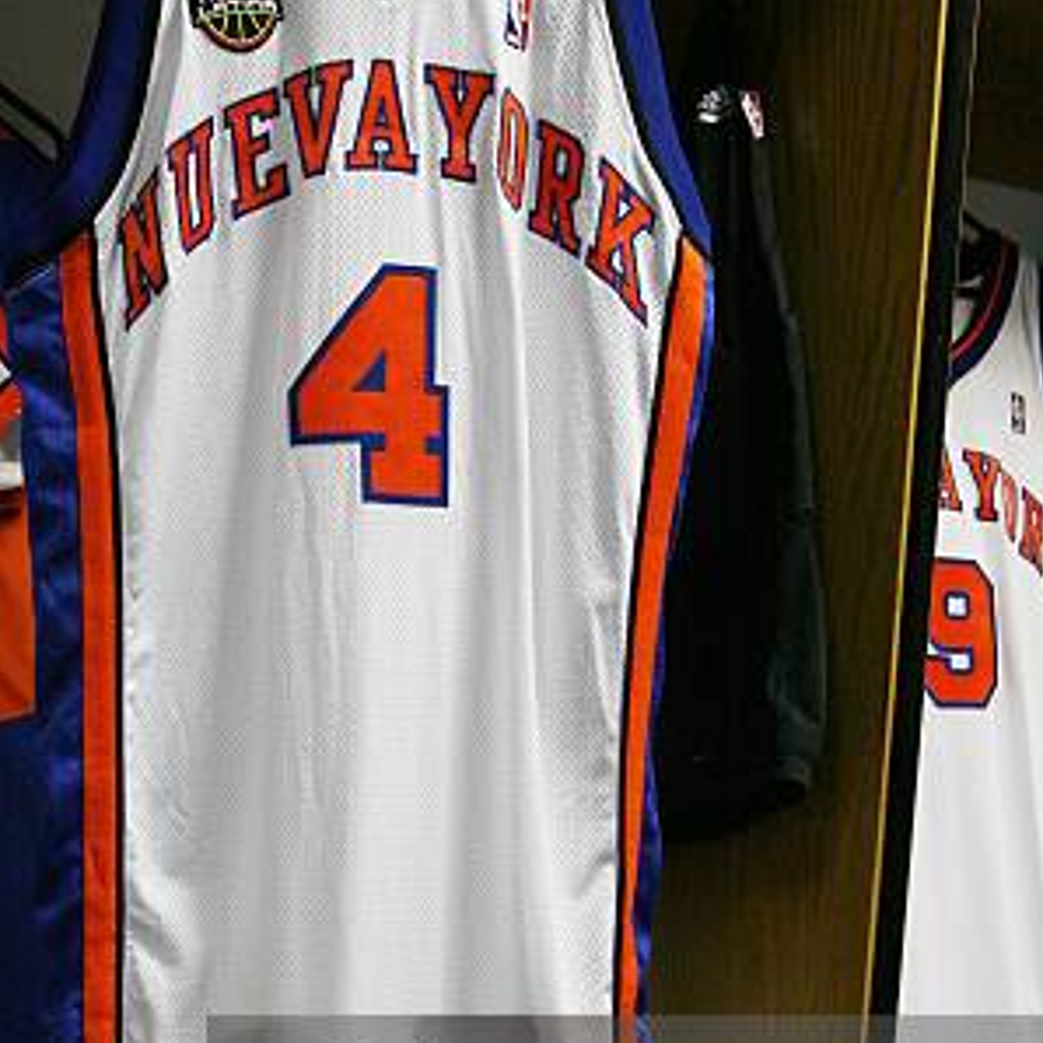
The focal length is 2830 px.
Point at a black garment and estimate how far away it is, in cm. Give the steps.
Pixel: (740, 498)
Edge pixels: (726, 1), (747, 820)
Size in the image = √((747 - 726)² + (820 - 1)²) = 819 px
Actual size ≈ 53.9 cm
Distance = focal length · actual size / size in the image = 2830 · 53.9 / 819 = 186.2 cm
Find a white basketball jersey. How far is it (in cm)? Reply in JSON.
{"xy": [348, 481], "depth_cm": 157.9}
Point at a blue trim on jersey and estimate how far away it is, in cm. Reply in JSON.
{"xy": [57, 722], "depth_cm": 158.6}
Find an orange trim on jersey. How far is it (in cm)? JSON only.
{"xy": [96, 740], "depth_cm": 158.9}
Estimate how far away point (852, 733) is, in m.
1.883
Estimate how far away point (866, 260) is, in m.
1.857
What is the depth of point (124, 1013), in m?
1.606
